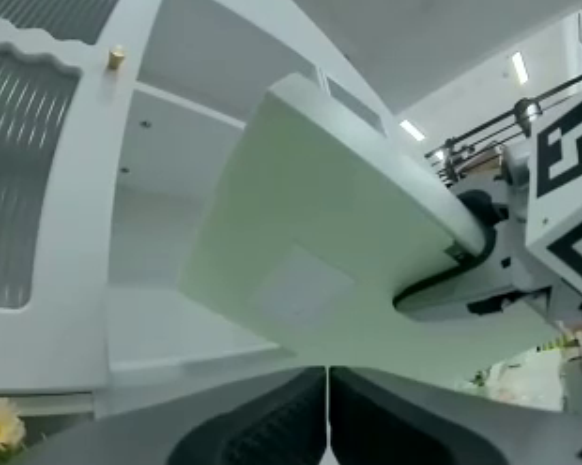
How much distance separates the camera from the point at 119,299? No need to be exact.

The camera is 17in from the point at 119,299.

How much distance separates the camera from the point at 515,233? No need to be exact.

The camera is 6in from the point at 515,233.

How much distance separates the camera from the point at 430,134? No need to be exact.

The camera is 197in from the point at 430,134.

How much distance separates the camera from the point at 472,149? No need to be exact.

The camera is 158in from the point at 472,149.

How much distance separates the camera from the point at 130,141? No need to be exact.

The camera is 15in from the point at 130,141.

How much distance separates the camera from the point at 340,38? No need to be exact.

The camera is 142in from the point at 340,38.

